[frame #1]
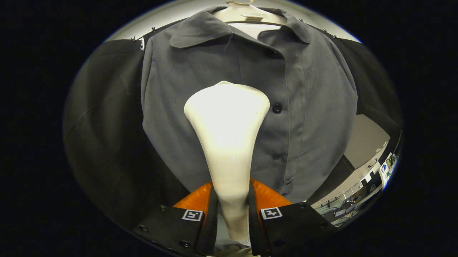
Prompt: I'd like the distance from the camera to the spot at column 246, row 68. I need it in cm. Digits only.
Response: 13.9

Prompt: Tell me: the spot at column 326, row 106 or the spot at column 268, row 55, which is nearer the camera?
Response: spot at column 268, row 55

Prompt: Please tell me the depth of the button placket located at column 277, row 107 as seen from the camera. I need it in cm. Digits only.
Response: 16.8

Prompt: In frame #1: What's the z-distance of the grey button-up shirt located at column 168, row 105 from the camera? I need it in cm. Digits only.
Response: 15.7

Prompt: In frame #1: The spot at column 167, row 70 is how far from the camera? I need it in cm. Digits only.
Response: 13.5

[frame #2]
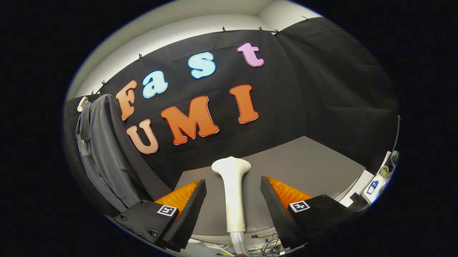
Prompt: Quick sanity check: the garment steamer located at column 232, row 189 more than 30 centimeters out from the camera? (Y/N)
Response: N

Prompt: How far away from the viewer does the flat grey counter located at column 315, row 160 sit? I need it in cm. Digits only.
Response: 27.2

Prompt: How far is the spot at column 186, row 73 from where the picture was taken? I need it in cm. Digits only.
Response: 74.0

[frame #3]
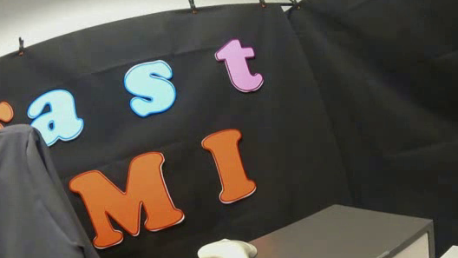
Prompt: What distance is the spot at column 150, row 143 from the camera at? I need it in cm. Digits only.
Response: 110.1

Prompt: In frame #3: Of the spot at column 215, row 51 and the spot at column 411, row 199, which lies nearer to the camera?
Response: spot at column 411, row 199

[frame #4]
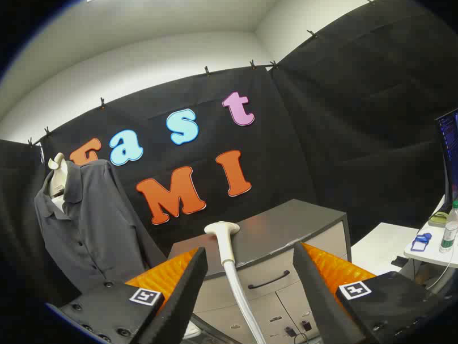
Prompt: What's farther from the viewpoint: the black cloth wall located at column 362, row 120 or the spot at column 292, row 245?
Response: black cloth wall located at column 362, row 120

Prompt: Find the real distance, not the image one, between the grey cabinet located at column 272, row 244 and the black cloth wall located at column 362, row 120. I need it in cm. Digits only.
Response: 96.0

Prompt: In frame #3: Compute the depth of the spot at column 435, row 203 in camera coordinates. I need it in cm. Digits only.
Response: 91.6

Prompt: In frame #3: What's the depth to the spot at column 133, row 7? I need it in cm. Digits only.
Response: 136.9

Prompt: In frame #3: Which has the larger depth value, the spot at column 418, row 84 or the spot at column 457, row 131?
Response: spot at column 418, row 84

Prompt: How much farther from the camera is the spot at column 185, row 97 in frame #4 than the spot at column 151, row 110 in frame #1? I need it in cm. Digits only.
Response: 108.2

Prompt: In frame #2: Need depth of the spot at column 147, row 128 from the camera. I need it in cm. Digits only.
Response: 76.6

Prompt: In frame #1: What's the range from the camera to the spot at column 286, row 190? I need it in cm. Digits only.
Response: 26.3

